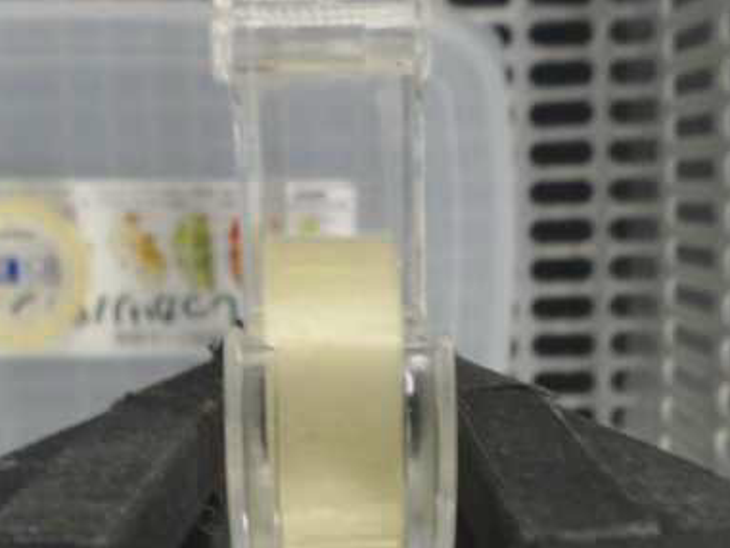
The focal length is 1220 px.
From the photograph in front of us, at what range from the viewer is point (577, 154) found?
1.490 ft

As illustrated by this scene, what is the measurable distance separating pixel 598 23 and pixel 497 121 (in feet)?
0.32

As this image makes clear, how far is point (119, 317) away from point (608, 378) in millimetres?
191

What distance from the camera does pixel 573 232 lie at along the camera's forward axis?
0.46 metres

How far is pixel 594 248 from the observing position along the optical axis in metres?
0.45

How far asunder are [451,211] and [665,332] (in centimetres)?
11.6

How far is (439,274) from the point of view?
36.9cm

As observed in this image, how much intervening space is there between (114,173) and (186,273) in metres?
0.04

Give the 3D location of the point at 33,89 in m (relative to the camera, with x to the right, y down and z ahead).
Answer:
(-0.095, -0.053, 0.353)

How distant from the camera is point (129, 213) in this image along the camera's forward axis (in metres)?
0.36

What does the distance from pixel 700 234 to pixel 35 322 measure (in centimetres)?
21.7

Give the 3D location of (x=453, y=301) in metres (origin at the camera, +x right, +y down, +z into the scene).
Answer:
(0.027, 0.008, 0.370)

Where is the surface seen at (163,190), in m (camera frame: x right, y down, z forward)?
(-0.059, -0.024, 0.359)

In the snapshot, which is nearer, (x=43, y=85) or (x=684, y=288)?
(x=43, y=85)

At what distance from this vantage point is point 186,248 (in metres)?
0.36

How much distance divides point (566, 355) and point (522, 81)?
0.10 metres

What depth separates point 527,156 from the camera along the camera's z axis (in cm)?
44.1

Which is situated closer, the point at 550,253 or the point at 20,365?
the point at 20,365

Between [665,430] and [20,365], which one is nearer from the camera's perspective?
[20,365]

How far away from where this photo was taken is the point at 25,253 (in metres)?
0.36

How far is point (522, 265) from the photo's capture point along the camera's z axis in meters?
0.44
